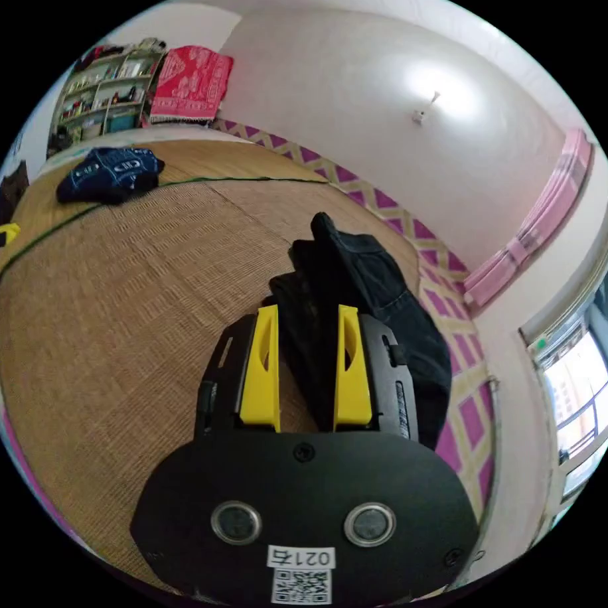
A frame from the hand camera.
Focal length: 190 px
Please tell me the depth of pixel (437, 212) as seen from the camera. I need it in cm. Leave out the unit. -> 125.9
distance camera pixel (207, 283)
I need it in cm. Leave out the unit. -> 30.4
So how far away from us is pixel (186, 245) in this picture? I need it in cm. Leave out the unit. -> 33.2
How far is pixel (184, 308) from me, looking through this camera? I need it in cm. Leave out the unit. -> 25.7
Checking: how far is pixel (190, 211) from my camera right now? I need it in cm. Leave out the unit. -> 40.5
